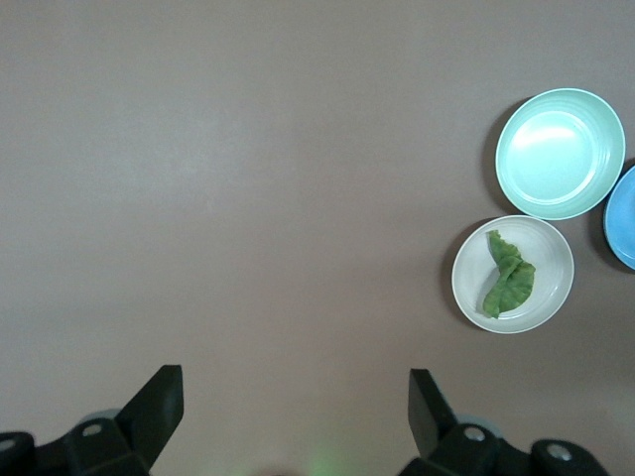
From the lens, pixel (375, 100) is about 59.4 cm away.
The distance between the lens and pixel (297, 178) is 61.4 cm.
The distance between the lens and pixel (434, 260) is 63.9 cm.
